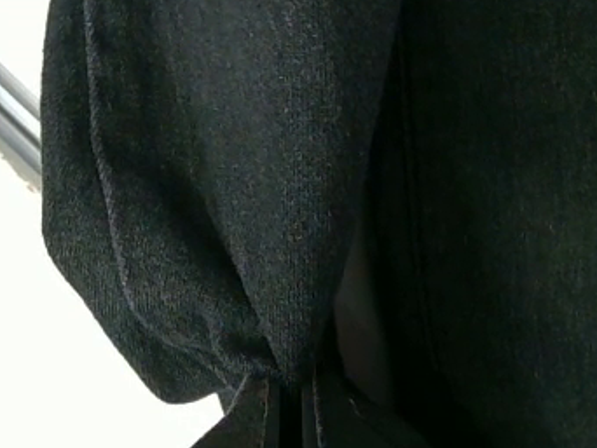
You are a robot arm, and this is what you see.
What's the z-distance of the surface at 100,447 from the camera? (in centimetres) 38.0
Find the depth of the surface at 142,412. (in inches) 13.6
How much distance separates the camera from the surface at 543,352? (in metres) 0.207
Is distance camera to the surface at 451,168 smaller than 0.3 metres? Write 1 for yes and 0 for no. 1
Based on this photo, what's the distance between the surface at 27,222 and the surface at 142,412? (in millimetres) 111
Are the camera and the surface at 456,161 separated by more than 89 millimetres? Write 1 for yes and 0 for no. 1
